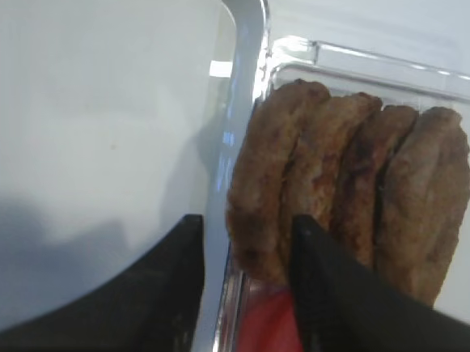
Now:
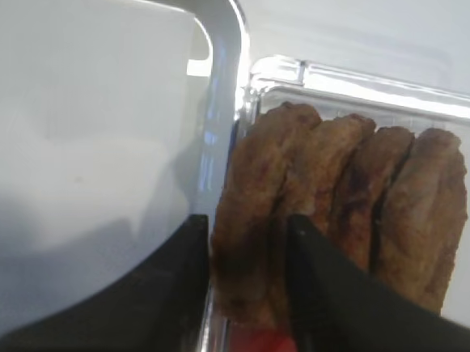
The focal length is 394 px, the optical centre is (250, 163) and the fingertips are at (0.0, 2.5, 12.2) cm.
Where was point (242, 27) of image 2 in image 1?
[263, 9]
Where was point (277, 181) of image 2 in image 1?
[288, 147]
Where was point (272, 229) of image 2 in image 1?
[283, 190]
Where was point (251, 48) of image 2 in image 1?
[271, 31]
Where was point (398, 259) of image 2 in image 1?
[399, 221]
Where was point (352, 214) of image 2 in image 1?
[357, 180]
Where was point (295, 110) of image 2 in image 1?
[307, 86]
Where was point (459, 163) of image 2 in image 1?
[461, 140]
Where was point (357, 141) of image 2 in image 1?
[364, 116]
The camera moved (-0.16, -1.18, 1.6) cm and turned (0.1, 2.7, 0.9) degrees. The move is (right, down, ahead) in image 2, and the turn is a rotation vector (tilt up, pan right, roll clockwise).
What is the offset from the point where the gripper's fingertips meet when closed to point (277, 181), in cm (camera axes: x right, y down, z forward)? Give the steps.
Match in image 1: (288, 147)
Lens distortion: small
With the camera's turn undone = (288, 147) rotated by (-0.1, -2.7, -0.9) degrees = (269, 147)
Parallax in y = 147 - 181 = -34 px
Pixels from centre = 147 - 163 = -16 px
Depth = (focal length * move down - pixels from centre * move ahead) / parallax = (394 * (-1.18) - (-16) * 1.6) / (-34) = (-464.92 - (-25.6)) / (-34) = -439.32 / (-34) = 12.9 cm
Right of the camera = (x - centre x) * depth / focal length = (277 - 250) * 12.9 / 394 = 0.9 cm
Down from the camera = (y - centre y) * depth / focal length = (181 - 163) * 12.9 / 394 = 0.6 cm
From the fingertips = (right, down, depth) - fingertips = (0.9, 0.6, 12.9) - (0.0, 2.5, 12.2) = (0.9, -1.9, 0.7) cm
Would closing now pinch that exact spot? maybe
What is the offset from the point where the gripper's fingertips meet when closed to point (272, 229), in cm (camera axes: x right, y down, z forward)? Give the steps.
Match in image 1: (283, 190)
Lens distortion: small
With the camera's turn undone = (283, 190) rotated by (-0.1, -2.7, -0.9) degrees = (265, 190)
Parallax in y = 190 - 229 = -39 px
Pixels from centre = 190 - 163 = 27 px
Depth = (focal length * move down - pixels from centre * move ahead) / parallax = (394 * (-1.18) - 27 * 1.6) / (-39) = (-464.92 - 43.2) / (-39) = -508.12 / (-39) = 13.0 cm
Right of the camera = (x - centre x) * depth / focal length = (272 - 250) * 13.0 / 394 = 0.7 cm
Down from the camera = (y - centre y) * depth / focal length = (229 - 163) * 13.0 / 394 = 2.2 cm
From the fingertips = (right, down, depth) - fingertips = (0.7, 2.2, 13.0) - (0.0, 2.5, 12.2) = (0.7, -0.3, 0.8) cm
Would closing now pinch that exact spot? maybe
